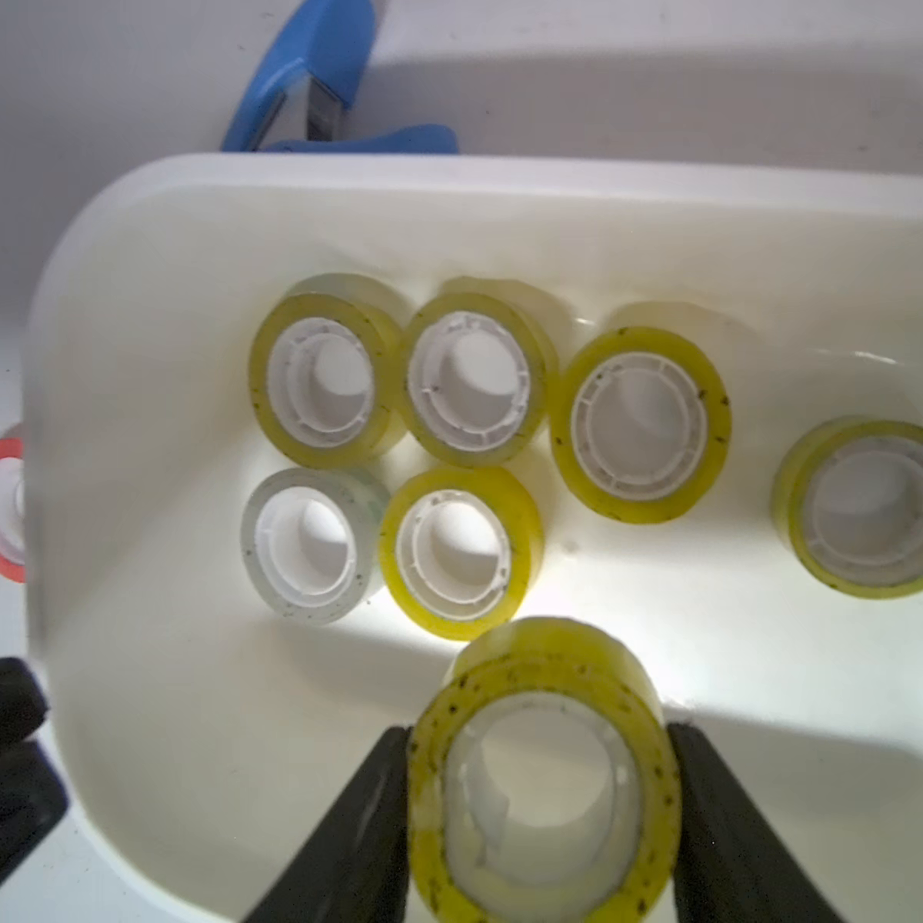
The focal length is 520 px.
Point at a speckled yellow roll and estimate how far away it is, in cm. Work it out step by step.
Location: (543, 664)
Edges: (408, 770), (678, 770)
Apparent span = 678 − 408 = 270 px
Physical span ≈ 4.0 cm
Distance = focal length × physical span ÷ apparent span = 520 × 4.0 ÷ 270 = 7.7 cm
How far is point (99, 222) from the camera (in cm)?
11.6
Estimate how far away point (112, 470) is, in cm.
13.7
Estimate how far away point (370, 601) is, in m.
0.183
